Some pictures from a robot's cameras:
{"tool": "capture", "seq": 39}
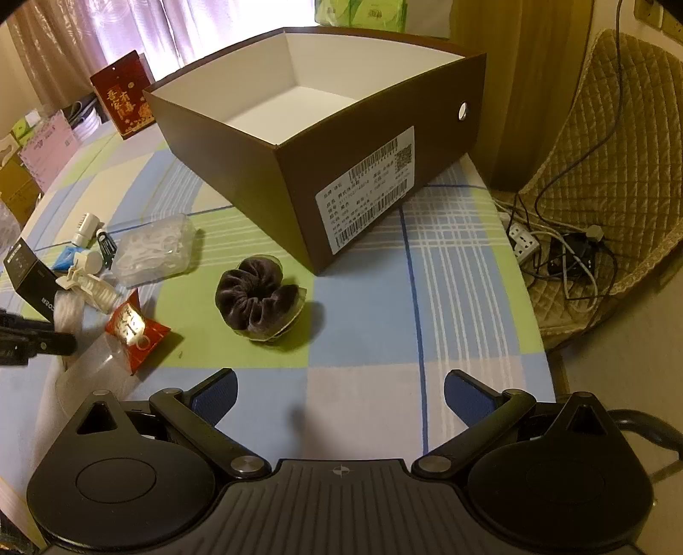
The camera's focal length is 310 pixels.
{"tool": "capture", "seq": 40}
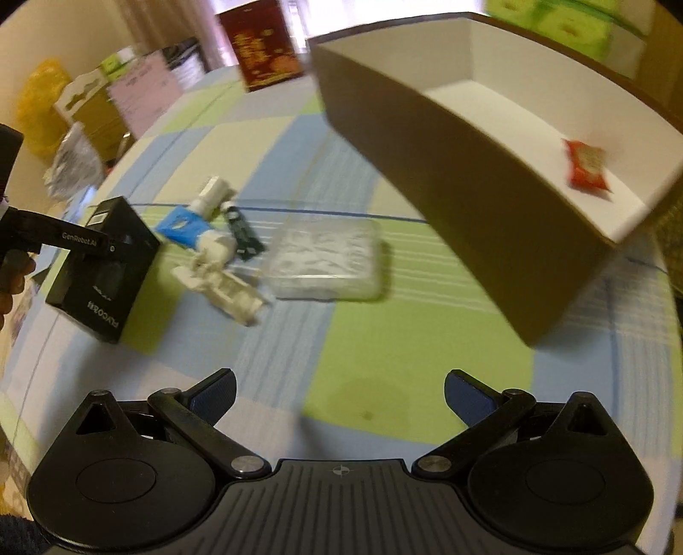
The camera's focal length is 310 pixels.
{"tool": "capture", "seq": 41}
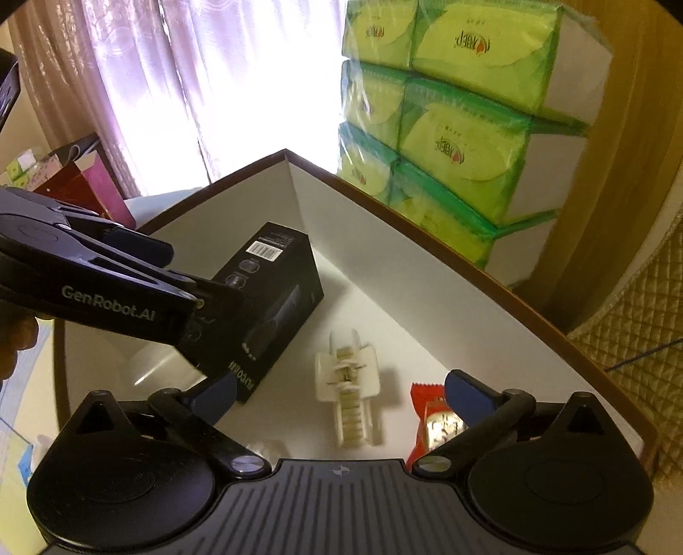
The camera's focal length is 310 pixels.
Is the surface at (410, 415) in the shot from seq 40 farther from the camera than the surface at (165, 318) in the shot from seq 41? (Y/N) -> Y
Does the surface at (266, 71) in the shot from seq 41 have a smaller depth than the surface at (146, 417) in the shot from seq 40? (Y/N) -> N
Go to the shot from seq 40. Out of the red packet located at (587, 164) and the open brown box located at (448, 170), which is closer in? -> the open brown box
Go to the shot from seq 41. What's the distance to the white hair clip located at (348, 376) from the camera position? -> 201 mm
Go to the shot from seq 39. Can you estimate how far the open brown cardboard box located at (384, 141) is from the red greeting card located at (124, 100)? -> 529 mm
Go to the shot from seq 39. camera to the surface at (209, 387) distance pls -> 105 mm
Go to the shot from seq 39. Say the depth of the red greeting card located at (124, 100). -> 398 mm
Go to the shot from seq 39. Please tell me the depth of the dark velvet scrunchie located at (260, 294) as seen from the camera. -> 209 mm
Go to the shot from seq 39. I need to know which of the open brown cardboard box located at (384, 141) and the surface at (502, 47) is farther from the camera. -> the surface at (502, 47)
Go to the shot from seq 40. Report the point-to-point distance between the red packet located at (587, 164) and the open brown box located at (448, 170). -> 188 mm
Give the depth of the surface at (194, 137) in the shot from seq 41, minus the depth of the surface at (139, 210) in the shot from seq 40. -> 762 mm
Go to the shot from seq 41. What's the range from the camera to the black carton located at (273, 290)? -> 226 mm
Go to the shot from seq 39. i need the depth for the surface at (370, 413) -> 185 mm
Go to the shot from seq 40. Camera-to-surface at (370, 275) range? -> 215 mm
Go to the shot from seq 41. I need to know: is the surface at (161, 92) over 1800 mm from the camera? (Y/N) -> N
